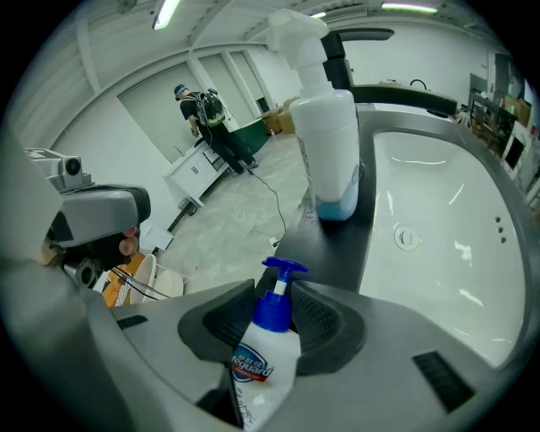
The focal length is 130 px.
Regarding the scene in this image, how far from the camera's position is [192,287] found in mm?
1122

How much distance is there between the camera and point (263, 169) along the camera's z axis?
2.02 meters

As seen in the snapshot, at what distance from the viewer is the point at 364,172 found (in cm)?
17.3

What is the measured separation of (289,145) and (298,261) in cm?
255.3

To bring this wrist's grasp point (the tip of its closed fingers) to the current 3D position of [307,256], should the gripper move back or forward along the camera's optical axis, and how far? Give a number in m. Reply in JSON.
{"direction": "forward", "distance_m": 0.034}

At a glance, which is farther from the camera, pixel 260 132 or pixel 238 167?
pixel 260 132

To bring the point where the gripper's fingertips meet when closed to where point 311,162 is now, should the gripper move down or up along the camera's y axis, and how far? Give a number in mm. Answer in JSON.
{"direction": "up", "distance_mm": 98}

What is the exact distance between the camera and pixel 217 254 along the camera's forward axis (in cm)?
127.9

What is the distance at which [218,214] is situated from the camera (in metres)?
1.70

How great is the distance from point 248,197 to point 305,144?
5.376ft

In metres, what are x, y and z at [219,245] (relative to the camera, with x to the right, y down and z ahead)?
(-0.593, 0.295, 1.349)

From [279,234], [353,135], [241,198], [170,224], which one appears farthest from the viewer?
[170,224]

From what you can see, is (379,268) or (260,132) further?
(260,132)

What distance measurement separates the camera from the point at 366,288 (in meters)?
0.10

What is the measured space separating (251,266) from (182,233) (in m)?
1.51

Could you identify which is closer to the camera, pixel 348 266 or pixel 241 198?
pixel 348 266

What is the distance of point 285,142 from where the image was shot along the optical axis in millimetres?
2402

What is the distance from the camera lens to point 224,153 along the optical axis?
1935mm

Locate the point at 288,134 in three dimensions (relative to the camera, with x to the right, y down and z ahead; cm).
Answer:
(35.1, -195.6, 264.8)

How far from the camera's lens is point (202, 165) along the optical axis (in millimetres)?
1945

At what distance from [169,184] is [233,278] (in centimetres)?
201.5

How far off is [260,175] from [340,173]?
197.6cm

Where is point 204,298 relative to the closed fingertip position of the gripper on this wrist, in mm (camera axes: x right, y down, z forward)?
(-35, -4, -41)

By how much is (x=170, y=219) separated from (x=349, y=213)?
272.0cm

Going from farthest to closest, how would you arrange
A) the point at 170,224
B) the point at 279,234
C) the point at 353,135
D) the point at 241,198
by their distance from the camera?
the point at 170,224, the point at 241,198, the point at 279,234, the point at 353,135

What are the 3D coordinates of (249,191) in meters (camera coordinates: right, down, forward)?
(-0.333, -0.376, 1.760)

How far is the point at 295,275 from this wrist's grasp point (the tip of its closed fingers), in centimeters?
4.2
